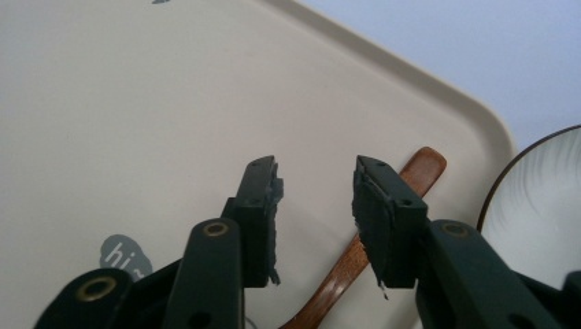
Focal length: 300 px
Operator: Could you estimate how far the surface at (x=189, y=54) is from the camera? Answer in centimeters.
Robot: 19.8 cm.
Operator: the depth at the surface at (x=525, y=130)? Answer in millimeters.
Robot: 168 mm.
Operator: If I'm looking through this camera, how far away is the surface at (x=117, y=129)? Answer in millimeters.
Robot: 174 mm.
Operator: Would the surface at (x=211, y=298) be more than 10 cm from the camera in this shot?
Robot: No.
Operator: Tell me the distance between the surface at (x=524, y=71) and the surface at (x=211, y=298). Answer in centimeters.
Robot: 22.6 cm.
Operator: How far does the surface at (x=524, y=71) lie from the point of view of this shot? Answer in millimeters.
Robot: 187 mm.
